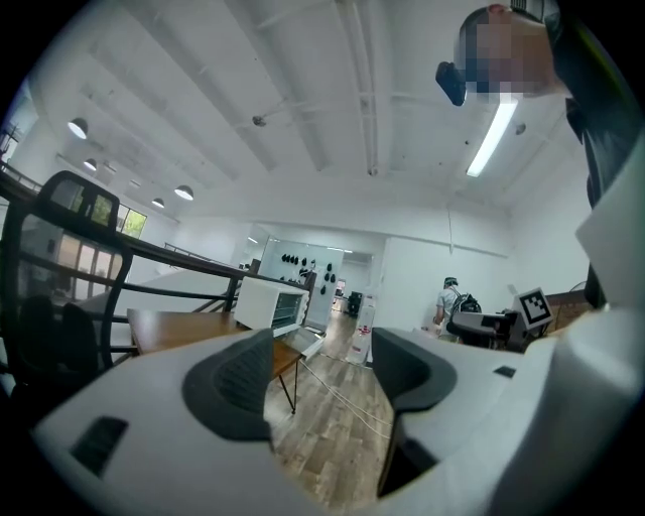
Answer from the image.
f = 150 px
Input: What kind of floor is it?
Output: Wood-look planks
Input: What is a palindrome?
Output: It is a word or phrase that reads the same forwards and backwards, such as "level".
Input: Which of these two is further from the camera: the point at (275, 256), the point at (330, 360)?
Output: The point at (275, 256), it's more distant.
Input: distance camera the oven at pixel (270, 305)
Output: 2.3 feet or so.
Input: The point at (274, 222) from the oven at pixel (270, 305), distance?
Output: approx 8.9 feet
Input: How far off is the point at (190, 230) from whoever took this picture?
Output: Looks like 14.1 feet.
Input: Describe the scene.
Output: A wide-angle view shows a bright, white-walled room with a high beamed ceiling and a wood-look floor. A white box-shaped appliance with a glass front sits near a brown wooden table, and a black mesh chair is on the left. One person leans in at the upper right with a blurred-out face, and another with a backpack is farther back.
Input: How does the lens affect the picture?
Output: It gives a wide, curved fisheye view with dark corners.
